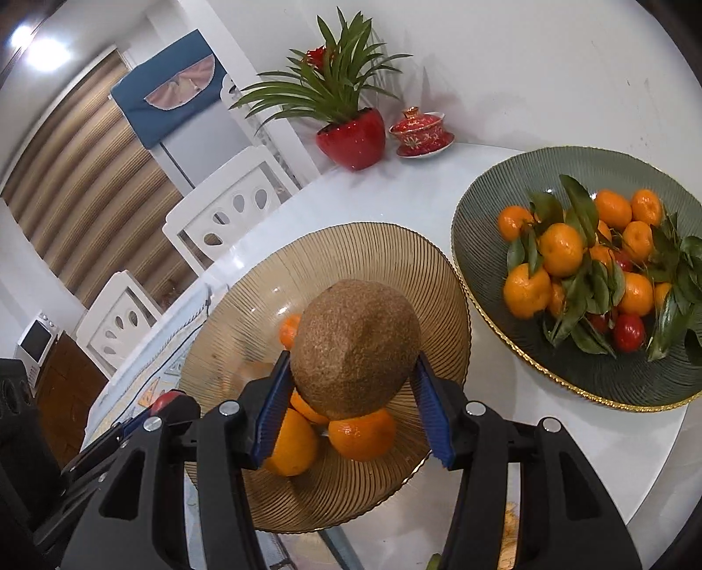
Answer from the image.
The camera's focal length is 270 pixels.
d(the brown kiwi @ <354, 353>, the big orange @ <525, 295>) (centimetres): 13
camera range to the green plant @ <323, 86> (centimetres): 42
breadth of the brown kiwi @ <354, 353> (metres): 0.05
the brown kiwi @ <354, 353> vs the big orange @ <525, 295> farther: big orange
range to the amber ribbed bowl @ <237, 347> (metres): 0.29
